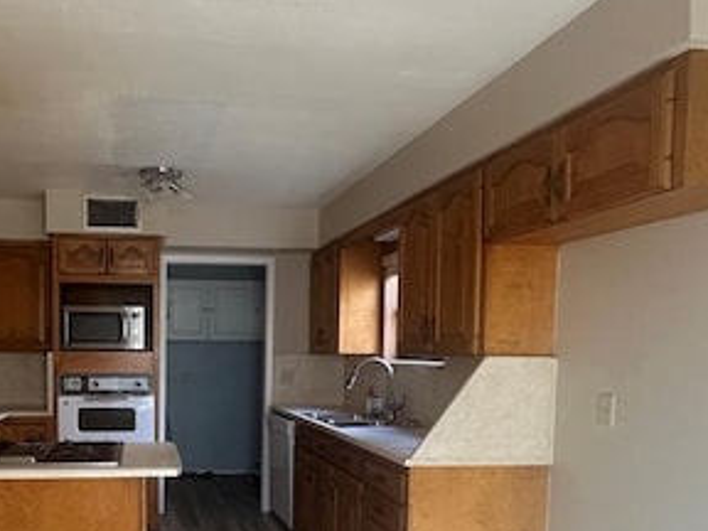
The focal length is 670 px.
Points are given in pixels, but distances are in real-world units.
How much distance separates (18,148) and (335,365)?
2960mm

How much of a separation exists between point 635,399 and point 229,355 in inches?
199

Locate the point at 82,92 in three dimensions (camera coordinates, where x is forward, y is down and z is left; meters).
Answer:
(2.77, -0.71, 1.14)

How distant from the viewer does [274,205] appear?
16.9 ft

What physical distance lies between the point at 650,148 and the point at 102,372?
347 centimetres

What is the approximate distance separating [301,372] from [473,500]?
104 inches

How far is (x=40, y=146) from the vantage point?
3.45 metres

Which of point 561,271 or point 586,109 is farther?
point 561,271

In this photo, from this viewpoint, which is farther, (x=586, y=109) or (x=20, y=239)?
(x=20, y=239)

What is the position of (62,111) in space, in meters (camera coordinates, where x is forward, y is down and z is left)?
(2.98, -0.69, 1.32)

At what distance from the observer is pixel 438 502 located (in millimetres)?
2899

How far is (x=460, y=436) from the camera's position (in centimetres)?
295

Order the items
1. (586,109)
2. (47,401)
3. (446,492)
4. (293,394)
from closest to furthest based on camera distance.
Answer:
(586,109) < (446,492) < (47,401) < (293,394)

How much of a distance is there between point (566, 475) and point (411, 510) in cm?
63

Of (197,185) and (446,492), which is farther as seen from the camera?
(197,185)

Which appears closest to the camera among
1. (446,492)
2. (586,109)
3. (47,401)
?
(586,109)

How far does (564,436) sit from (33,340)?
11.5 feet

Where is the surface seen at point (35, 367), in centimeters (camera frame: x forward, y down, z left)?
(468, 75, 241)

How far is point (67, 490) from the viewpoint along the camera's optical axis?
2220 mm

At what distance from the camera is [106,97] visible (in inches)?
112

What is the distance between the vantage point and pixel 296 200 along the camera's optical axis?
502 cm

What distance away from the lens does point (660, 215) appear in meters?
2.48

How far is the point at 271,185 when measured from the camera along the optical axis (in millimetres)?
4552
